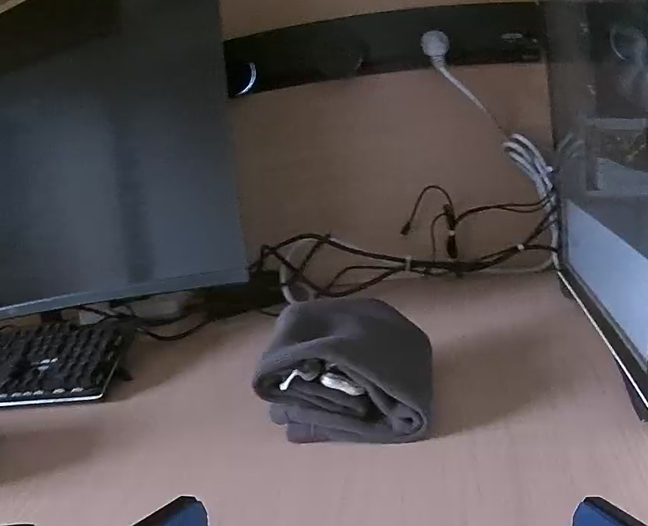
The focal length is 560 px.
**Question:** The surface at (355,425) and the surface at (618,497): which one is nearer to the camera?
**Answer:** The surface at (618,497)

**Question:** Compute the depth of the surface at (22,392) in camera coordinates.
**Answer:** 59.1 centimeters

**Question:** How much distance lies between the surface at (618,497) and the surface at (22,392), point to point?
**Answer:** 62.3 centimeters

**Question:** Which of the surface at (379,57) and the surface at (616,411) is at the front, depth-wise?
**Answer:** The surface at (616,411)

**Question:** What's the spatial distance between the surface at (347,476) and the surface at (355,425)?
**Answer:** 4.5 centimeters

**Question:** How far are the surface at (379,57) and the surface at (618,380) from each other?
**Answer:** 49.8 centimeters

